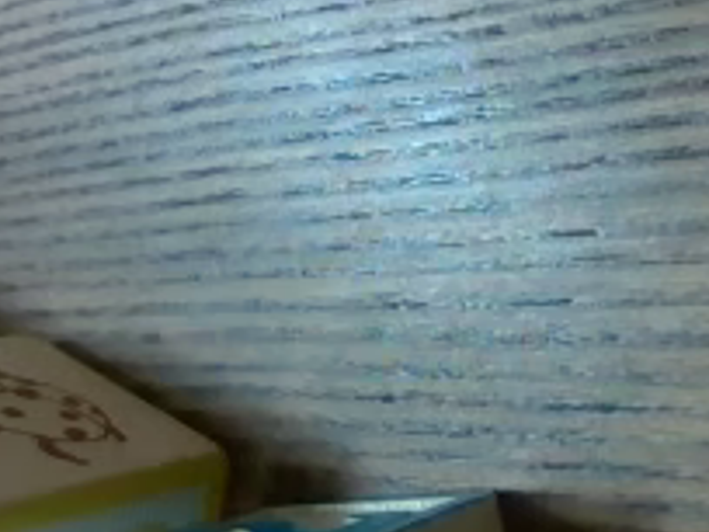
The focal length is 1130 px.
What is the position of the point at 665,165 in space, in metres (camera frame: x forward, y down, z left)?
(0.091, -0.008, -0.026)

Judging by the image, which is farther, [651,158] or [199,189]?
[199,189]

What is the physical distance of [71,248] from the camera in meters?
0.14

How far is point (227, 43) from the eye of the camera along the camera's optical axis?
121 millimetres

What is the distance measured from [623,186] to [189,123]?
5.0cm

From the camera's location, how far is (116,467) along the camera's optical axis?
0.360 feet

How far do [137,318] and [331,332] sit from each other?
0.03m

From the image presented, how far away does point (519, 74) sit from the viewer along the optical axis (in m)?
0.10

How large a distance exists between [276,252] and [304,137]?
12 mm

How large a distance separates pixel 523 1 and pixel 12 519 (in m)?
0.06

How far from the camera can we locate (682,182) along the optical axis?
90 millimetres

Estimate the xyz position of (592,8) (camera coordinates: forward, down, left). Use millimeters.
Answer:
(95, -22, -20)

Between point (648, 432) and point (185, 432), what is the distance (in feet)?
0.17

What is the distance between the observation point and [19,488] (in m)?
0.10

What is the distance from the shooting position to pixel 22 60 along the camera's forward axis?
14.0 cm

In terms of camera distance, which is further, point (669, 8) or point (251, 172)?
point (251, 172)

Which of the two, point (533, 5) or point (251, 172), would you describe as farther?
point (251, 172)

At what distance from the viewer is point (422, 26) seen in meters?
0.11

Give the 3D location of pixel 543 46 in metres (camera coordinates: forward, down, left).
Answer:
(0.098, -0.019, -0.017)

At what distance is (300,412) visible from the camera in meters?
0.12
